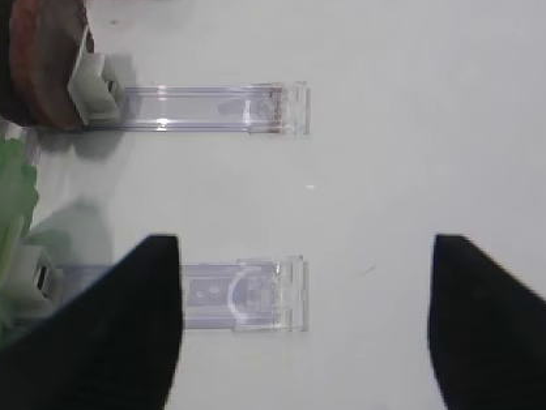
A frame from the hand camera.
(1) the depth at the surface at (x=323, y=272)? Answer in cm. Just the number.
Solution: 32.5
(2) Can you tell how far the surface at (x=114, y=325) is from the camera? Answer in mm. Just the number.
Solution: 87
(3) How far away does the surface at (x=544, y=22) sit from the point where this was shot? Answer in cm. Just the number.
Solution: 42.1
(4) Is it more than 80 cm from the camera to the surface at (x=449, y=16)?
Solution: No
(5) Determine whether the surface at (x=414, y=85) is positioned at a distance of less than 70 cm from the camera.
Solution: Yes
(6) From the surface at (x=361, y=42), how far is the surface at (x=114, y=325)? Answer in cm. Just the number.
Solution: 35.8
